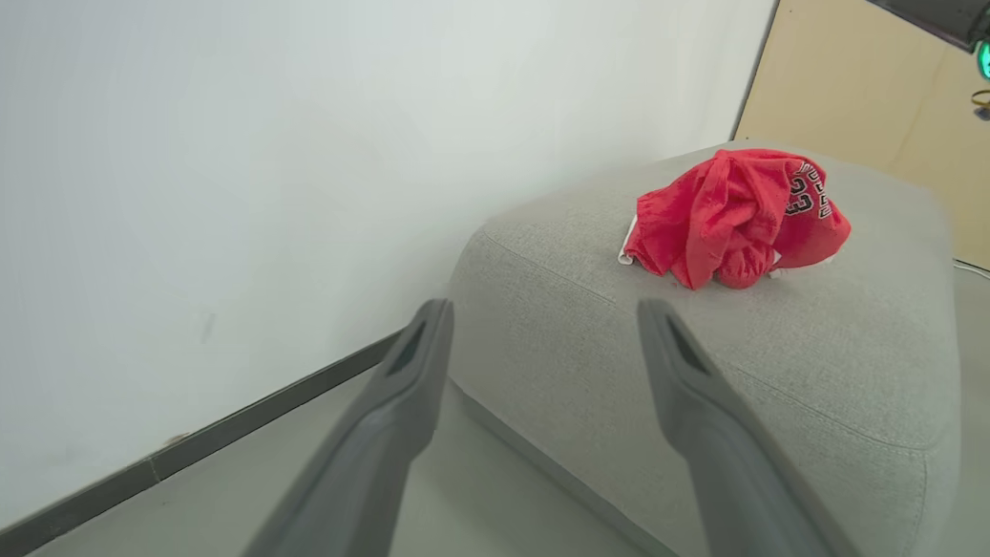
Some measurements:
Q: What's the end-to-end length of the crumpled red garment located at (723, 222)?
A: 197 millimeters
